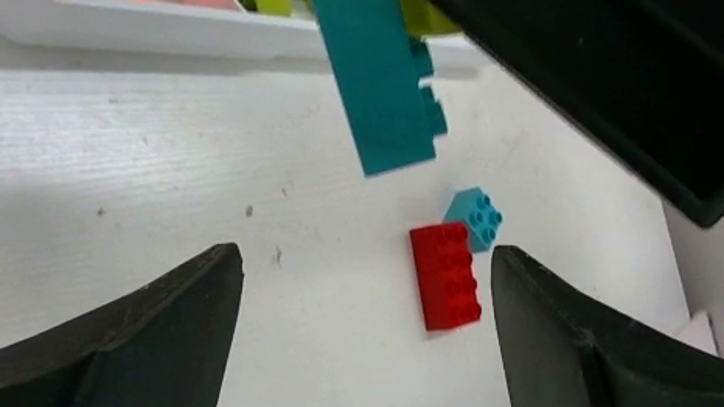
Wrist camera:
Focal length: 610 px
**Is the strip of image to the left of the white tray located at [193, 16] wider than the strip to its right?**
no

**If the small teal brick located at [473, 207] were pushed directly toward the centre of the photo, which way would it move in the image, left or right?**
left

